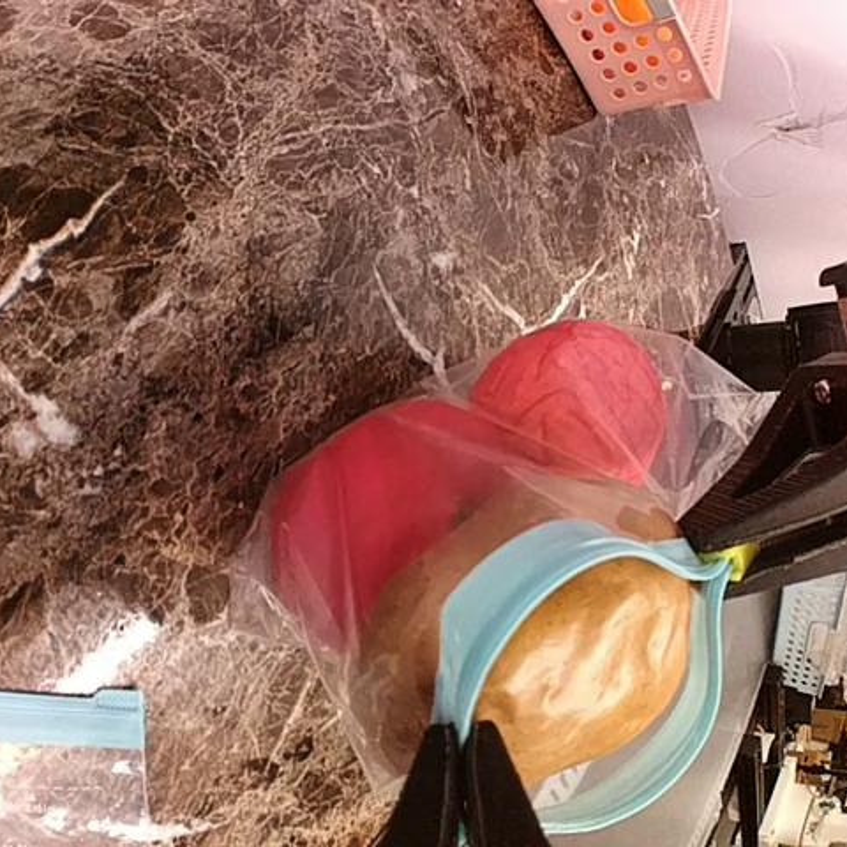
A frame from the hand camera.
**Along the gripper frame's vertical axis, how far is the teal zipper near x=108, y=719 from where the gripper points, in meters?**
down 0.04 meters

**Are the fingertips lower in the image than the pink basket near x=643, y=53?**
yes

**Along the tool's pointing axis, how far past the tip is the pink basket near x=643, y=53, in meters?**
about 0.31 meters

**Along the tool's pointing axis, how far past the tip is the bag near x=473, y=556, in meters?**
about 0.02 meters

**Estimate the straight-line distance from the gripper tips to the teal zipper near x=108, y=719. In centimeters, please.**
about 11 centimeters

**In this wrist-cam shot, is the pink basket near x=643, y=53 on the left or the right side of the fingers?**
right

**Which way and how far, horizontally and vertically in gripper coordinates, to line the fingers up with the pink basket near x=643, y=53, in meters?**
right 0.11 meters, then up 0.17 meters

